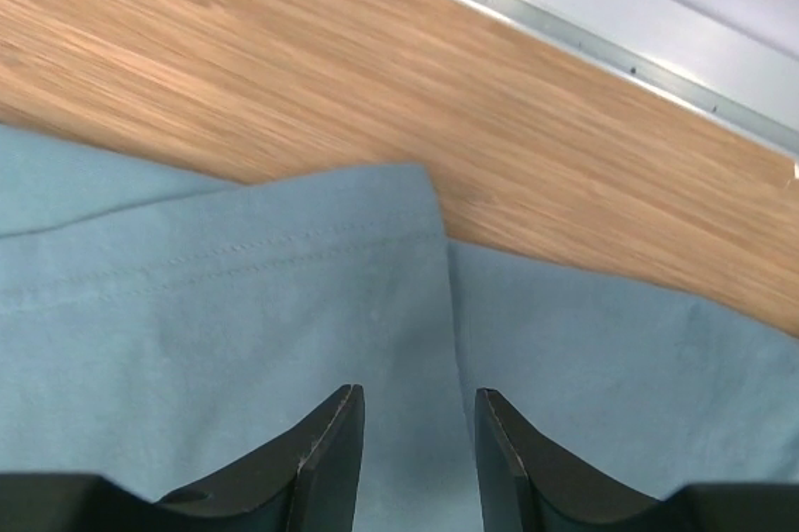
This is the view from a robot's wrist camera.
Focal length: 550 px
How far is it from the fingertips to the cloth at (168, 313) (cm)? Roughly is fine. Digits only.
8
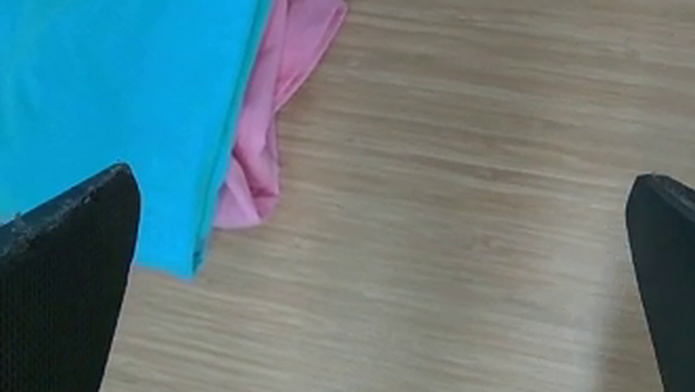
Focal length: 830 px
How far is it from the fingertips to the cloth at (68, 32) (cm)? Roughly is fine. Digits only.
28
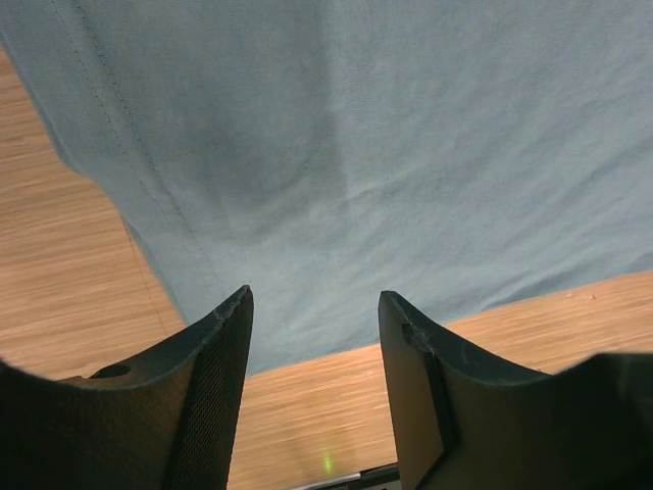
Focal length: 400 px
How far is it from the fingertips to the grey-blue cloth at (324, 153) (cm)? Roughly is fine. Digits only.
6
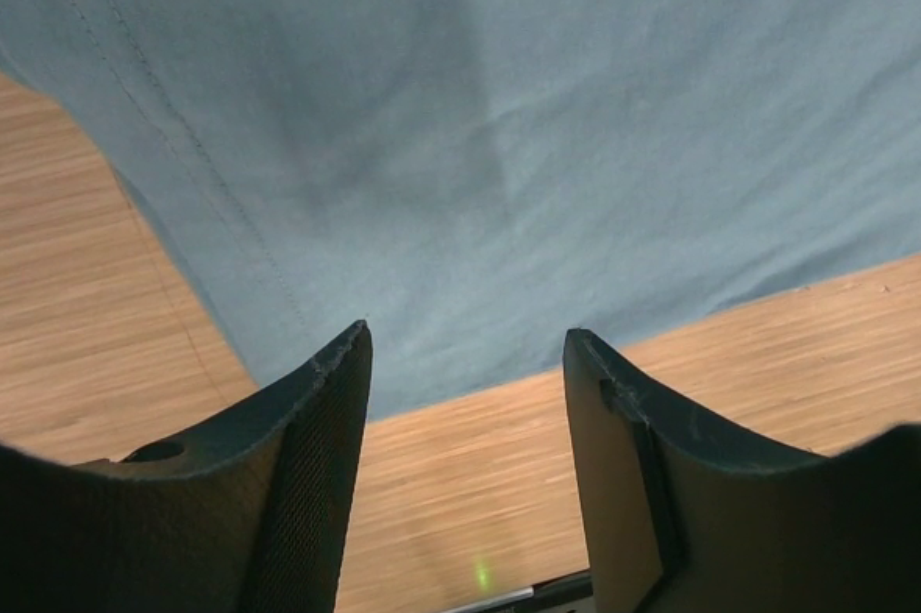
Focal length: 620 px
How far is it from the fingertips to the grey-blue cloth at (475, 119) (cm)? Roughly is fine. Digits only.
6
